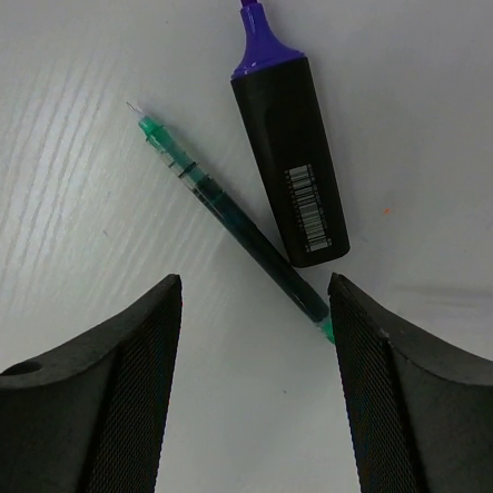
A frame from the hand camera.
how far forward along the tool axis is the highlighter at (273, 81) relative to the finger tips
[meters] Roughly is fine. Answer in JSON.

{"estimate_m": 0.05}

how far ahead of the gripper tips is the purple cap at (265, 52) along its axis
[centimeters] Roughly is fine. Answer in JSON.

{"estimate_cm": 6}

